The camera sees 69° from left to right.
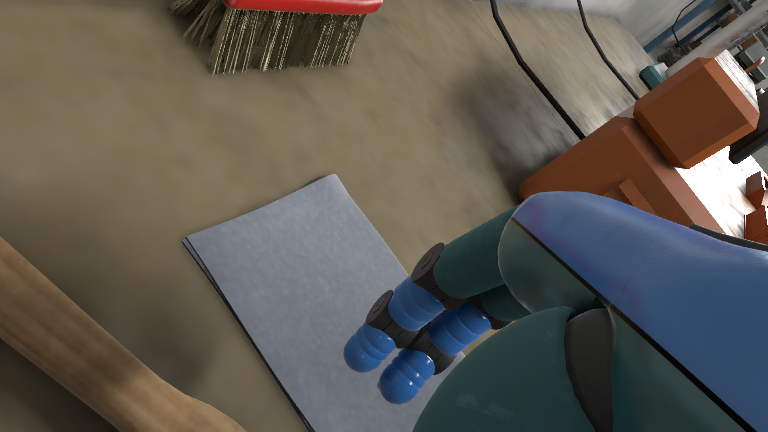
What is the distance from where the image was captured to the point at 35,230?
0.744 feet

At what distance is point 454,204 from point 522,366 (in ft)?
1.248

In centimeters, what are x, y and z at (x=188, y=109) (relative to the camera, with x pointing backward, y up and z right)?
(-32.0, 6.1, -11.2)

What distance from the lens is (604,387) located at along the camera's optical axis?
0.251 ft

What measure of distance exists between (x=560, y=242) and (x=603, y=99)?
100.6 cm

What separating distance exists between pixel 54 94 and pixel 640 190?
1.404 feet

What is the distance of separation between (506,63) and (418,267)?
0.637 m

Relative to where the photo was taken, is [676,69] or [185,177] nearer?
[185,177]

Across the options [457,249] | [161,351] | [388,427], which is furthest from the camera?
[388,427]

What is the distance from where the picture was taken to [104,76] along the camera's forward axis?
0.960 ft

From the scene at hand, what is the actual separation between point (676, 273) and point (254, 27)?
0.357 m

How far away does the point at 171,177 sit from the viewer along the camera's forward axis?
0.286 metres

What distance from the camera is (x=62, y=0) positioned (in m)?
0.302

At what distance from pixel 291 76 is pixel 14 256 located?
0.258 meters

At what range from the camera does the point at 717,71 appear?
0.422m

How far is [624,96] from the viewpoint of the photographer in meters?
1.155

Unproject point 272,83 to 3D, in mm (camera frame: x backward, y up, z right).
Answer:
(-385, 92, -77)

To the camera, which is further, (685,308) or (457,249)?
(457,249)

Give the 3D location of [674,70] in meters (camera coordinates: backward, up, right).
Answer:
(-1.436, 0.376, 0.751)

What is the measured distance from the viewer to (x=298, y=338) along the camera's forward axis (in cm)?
28.1

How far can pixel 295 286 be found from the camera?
0.979 feet

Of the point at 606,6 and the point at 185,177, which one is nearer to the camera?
the point at 185,177

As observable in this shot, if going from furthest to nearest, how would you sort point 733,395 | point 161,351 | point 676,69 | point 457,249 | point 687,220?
point 676,69 > point 687,220 > point 161,351 > point 457,249 > point 733,395
